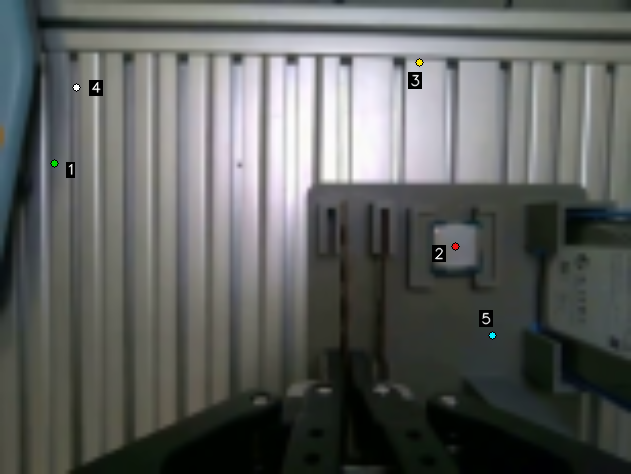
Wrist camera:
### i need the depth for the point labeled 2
271 millimetres

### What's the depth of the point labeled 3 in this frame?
284 millimetres

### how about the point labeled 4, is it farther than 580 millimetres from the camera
no

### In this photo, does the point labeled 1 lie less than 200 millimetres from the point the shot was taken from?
no

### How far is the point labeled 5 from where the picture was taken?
286 millimetres

